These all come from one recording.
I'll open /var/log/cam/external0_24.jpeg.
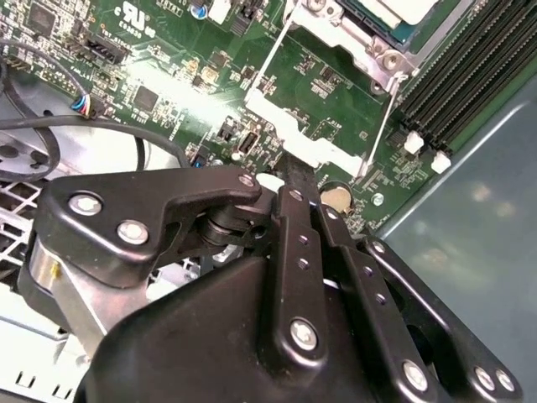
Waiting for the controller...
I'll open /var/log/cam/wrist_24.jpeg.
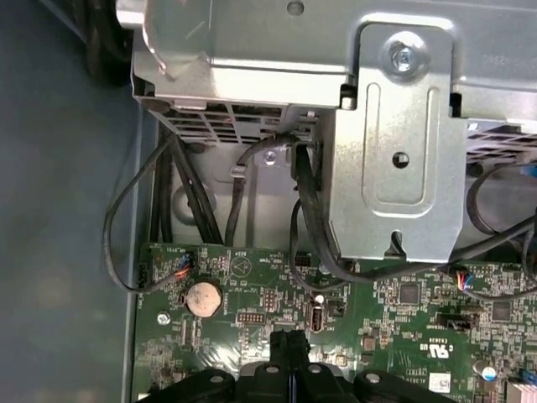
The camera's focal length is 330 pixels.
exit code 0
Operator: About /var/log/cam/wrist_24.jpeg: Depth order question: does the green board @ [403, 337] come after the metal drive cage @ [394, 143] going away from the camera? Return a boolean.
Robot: true
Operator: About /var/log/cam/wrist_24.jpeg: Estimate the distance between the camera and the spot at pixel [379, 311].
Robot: 20.0 cm
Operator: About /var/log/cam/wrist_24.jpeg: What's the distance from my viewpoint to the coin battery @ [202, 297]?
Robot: 19.1 cm
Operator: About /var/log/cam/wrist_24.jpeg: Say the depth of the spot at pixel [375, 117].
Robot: 11.7 cm
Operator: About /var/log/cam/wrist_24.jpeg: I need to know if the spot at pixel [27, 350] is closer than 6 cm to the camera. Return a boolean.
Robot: false
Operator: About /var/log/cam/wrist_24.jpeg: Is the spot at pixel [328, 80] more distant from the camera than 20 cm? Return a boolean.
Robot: false
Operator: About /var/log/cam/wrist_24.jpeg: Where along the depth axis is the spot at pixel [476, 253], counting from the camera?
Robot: 18.7 cm
